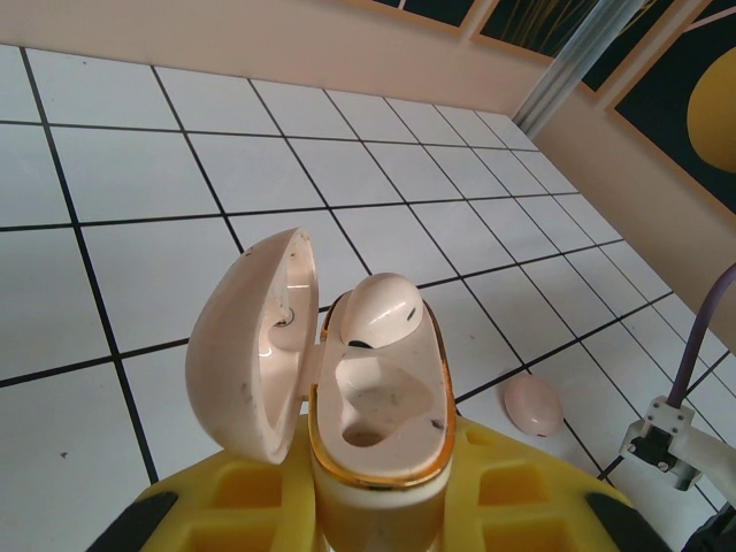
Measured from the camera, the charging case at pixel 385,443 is 65 mm away.
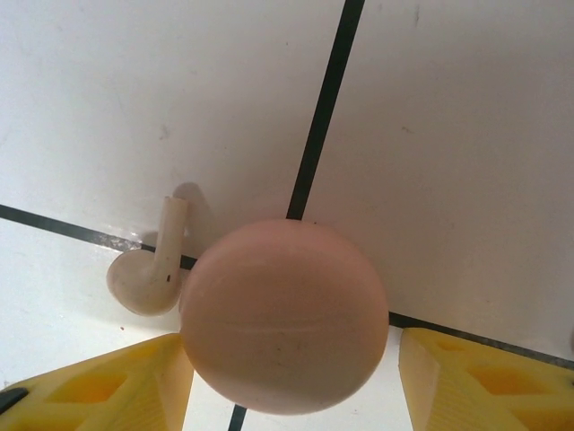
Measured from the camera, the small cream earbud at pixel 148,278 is 87 mm away.
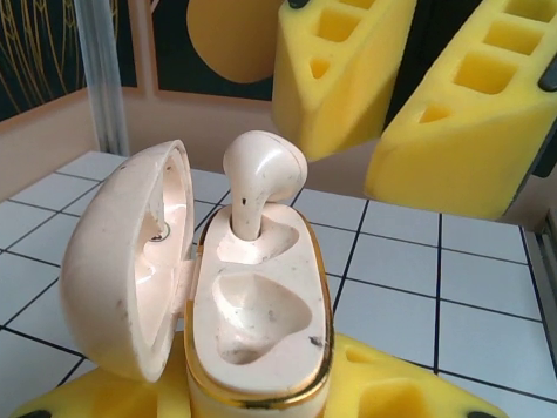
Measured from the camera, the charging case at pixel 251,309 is 78 mm away.
